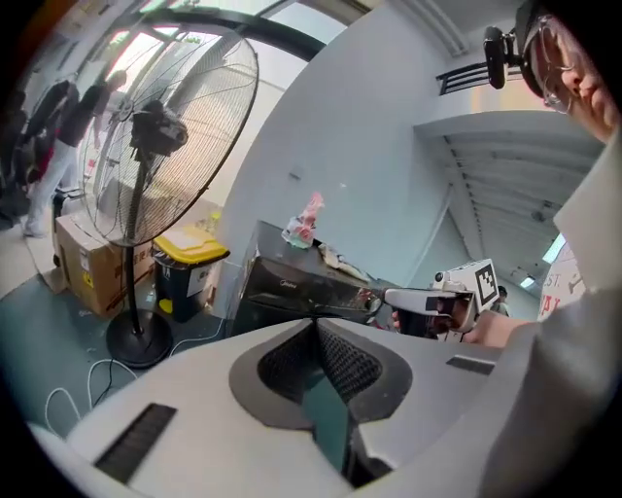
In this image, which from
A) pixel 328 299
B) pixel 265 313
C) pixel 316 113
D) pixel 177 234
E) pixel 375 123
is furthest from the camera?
pixel 375 123

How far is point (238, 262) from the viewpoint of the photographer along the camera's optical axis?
3.357ft

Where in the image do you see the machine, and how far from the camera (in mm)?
(292, 287), 399 mm

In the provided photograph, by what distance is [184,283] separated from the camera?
2.168ft

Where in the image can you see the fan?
(165, 126)

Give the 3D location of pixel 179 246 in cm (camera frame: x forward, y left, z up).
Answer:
(62.9, 71.2, 0.3)

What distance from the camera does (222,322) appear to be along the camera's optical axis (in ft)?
3.096

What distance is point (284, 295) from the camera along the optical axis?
1.307ft

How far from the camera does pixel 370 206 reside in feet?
4.155

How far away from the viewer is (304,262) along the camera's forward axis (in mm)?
466

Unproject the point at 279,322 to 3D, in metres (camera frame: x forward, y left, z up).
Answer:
(0.423, 0.102, -0.236)

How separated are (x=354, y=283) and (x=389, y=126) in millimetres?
1458

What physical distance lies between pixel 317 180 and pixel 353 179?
0.318 meters

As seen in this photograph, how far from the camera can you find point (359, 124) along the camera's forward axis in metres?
0.962

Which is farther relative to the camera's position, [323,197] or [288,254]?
[323,197]

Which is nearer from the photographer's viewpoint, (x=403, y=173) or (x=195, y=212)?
(x=195, y=212)

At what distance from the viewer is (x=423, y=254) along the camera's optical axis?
178.0 cm

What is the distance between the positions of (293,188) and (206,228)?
0.779m

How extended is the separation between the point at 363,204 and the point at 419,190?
83.4cm
